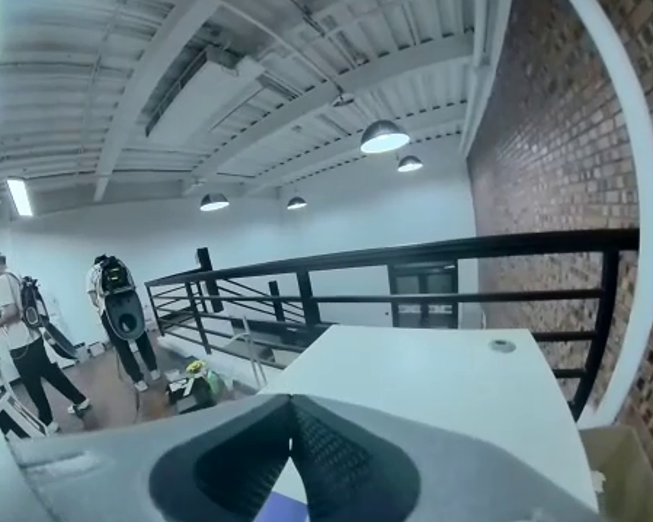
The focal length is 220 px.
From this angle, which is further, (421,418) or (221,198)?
(221,198)

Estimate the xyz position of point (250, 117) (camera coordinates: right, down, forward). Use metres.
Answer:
(-1.020, -2.112, 2.805)

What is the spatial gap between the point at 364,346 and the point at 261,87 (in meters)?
2.57

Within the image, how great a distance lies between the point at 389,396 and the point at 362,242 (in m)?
6.00

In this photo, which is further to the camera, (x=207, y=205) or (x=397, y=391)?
(x=207, y=205)

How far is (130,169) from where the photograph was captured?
2.81 meters

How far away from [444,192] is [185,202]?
6125mm

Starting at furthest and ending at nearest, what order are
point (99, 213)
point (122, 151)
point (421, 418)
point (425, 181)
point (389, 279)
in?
point (389, 279)
point (425, 181)
point (99, 213)
point (122, 151)
point (421, 418)

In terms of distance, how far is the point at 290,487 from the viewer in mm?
210

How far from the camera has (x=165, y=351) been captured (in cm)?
245.4

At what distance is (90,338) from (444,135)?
8577mm

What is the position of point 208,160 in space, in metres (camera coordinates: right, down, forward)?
(-2.096, -1.904, 3.552)

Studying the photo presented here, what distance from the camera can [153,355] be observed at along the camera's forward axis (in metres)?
1.70

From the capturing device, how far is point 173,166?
11.200 feet

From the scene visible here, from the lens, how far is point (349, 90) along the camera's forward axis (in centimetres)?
230.8

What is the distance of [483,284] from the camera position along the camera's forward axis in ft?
15.16

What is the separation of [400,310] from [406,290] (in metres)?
0.65

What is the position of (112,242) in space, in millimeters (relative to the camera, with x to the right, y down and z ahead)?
(-3881, -461, 2952)

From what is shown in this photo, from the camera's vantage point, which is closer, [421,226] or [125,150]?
[125,150]

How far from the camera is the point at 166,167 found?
336.1cm

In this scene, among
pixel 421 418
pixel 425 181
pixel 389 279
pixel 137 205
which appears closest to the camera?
pixel 421 418

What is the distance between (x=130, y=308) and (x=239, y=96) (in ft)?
7.89

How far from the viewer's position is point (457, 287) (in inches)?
220.78
